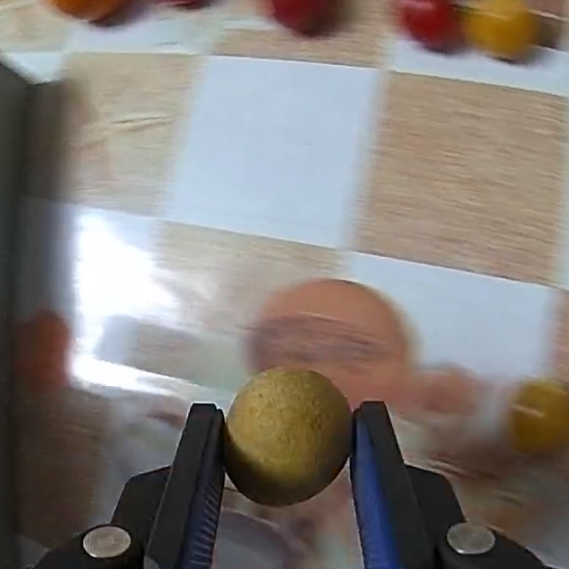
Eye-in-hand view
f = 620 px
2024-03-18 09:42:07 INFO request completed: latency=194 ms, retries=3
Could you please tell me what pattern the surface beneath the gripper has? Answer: A checkered pattern
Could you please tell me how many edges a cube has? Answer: 12 edges
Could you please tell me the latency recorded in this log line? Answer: 194 ms
Check whether the rough tan round fruit near (285, 452) measures more than 1 cm from side to side. Yes or no? Answer: yes
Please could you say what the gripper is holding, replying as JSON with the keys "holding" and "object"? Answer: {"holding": true, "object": "round yellowish-brown fruit"}
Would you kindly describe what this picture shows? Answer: A two-fingered gripper is above a shiny checkered surface, with several red, orange and yellow round objects around the edges of the view.
